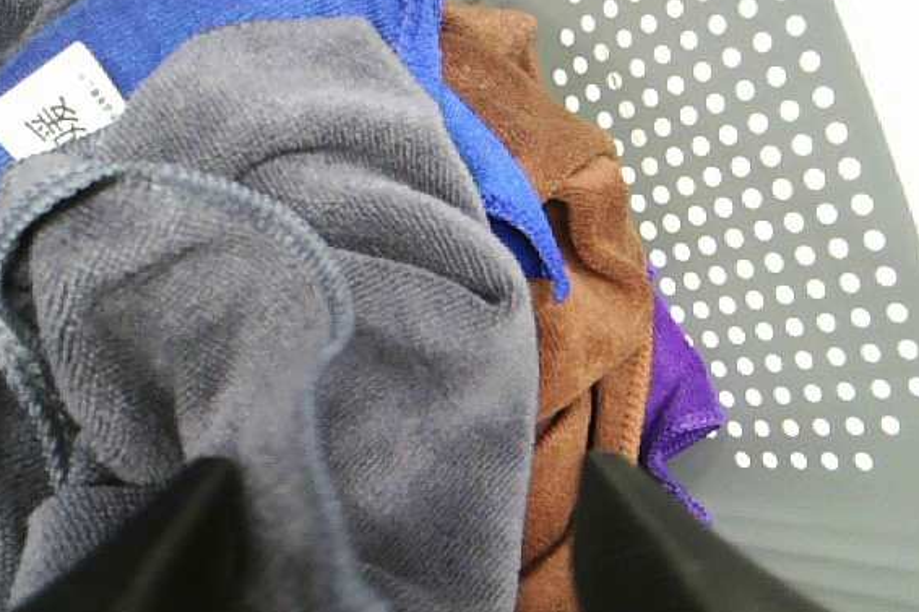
For the brown cloth at (596, 336) to reach the location of the grey perforated basket at (708, 54), what distances along the camera's left/right, up/down and forward/back are needed? Measure in metres. Positive means right and down and forward.
Answer:
(0.038, -0.082, 0.023)
Can you tell me which way the gripper should slide sideways to line up with the blue cloth at (156, 4)?
Answer:
left
